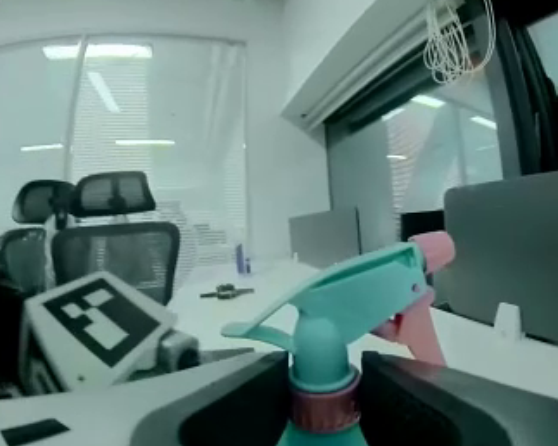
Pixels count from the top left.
The surface at (x=484, y=4) lies at a distance from the surface at (x=481, y=263) of about 86 cm.
Along the camera's viewing axis, the surface at (x=481, y=263) is 35 cm out.
Of the surface at (x=156, y=182) and the surface at (x=513, y=306), the more distant from the viewpoint is the surface at (x=156, y=182).
Between the surface at (x=484, y=4) and the surface at (x=227, y=38), the object deeper in the scene is the surface at (x=227, y=38).
The distance separating the surface at (x=513, y=306) and the surface at (x=227, y=38) is roughly 218 cm.
Relative to the camera, the surface at (x=128, y=253) sits at a depth of 98 cm.
The estimated depth of the surface at (x=151, y=130) from the camera is 163 cm.
